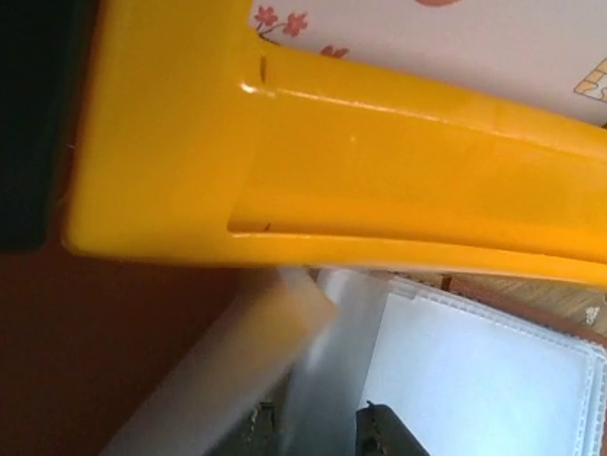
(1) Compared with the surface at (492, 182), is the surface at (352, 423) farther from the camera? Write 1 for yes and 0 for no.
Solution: 1
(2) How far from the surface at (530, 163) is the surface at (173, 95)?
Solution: 1.9 inches.
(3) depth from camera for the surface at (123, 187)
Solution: 2.2 inches.
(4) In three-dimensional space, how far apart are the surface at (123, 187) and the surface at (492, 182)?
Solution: 1.8 inches.
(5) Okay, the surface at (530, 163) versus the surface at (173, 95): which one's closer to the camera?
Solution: The surface at (173, 95).
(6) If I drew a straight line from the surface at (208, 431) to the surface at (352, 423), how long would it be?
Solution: 1.2 inches.
